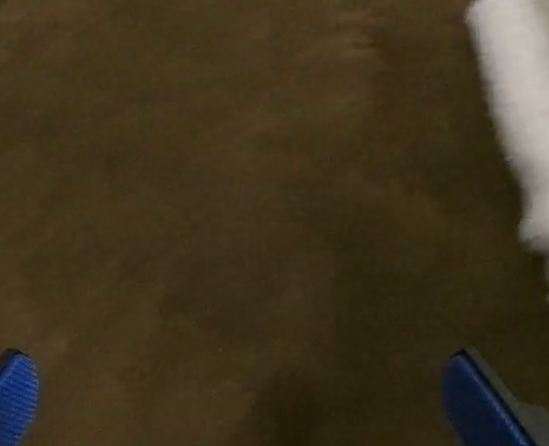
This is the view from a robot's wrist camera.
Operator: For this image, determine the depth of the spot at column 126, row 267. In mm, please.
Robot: 164 millimeters
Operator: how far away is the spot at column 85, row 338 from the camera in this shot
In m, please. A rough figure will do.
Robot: 0.15 meters
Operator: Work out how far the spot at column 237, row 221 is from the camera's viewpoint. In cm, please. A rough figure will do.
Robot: 18 centimeters
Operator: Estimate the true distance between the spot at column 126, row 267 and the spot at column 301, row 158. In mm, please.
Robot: 81 millimeters
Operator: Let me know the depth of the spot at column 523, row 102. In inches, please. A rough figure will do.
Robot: 8 inches
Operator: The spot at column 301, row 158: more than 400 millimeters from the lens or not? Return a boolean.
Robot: false
